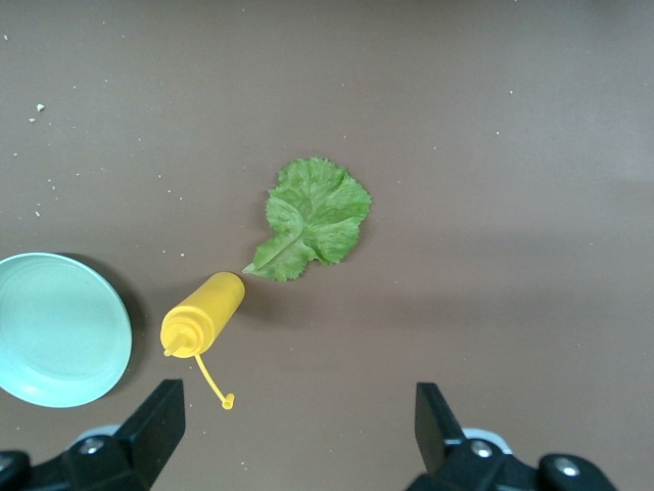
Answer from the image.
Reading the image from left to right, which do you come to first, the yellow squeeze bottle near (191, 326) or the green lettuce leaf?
the yellow squeeze bottle
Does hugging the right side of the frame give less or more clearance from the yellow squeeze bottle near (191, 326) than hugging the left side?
more
